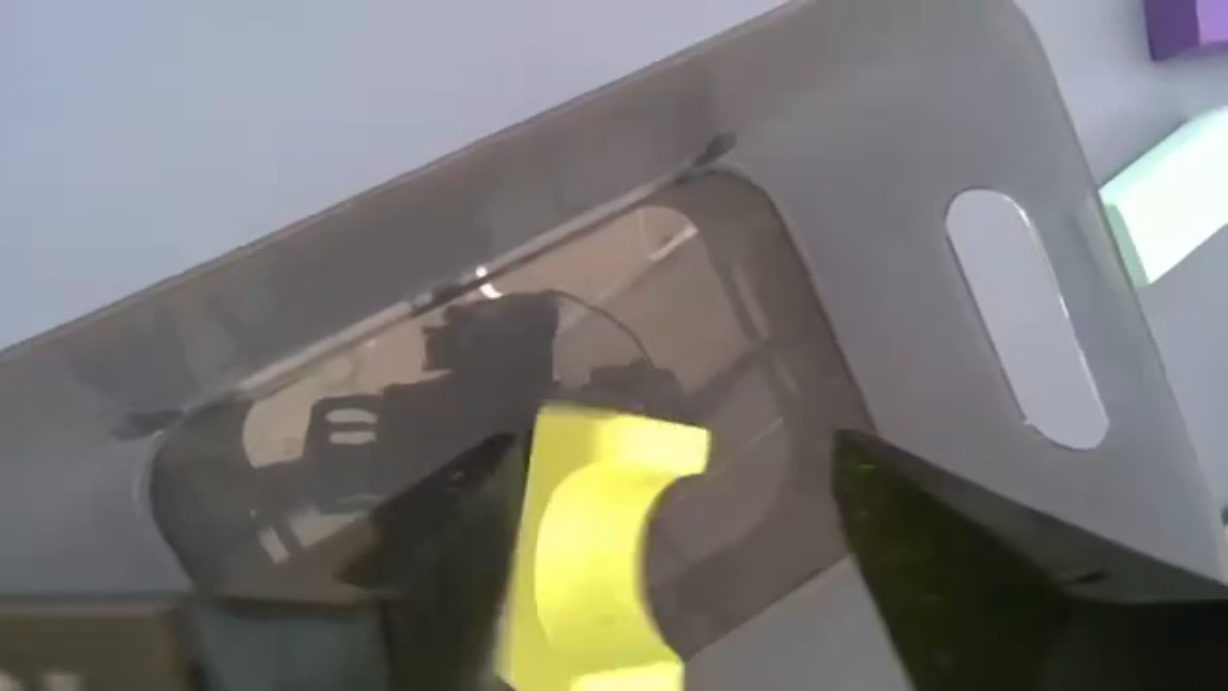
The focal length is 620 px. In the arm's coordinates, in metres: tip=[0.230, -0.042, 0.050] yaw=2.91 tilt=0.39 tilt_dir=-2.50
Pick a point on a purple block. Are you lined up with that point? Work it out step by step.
Purple block: at (1175, 37)
Going straight down, the gripper lands at: (598, 410)
Error right in the picture ≈ 0.188 m
Error up in the picture ≈ 0.115 m
Picture right, in the arm's axes = (cos(yaw), sin(yaw)) = (cos(2.91), sin(2.91)) = (-0.973, 0.230)
Picture up, in the arm's axes = (-sin(yaw), cos(yaw)) = (-0.230, -0.973)
Move = error right × picture right + error up × picture up = 0.188 × (-0.973, 0.230) + 0.115 × (-0.230, -0.973) = (-0.209, -0.069) m
Target = tip + move = (0.230, -0.042) + (-0.209, -0.069) = (0.021, -0.111) m
Distance to move = √((-0.209)² + (-0.069)²) = 0.220 m
Lined up (within 0.02 m)? 0.220 ≥ 0.02, so no
